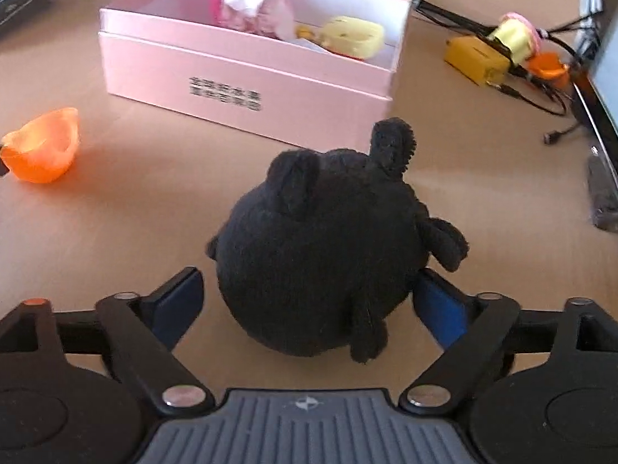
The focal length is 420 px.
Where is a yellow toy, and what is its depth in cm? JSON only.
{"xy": [353, 36], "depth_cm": 34.4}
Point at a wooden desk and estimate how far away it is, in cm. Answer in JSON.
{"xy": [166, 224], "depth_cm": 20.7}
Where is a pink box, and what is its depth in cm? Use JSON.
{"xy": [244, 79], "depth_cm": 24.1}
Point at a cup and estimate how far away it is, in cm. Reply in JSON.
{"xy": [41, 146], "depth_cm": 19.4}
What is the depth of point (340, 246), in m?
0.11
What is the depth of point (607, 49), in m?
0.33
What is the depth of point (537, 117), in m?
0.35
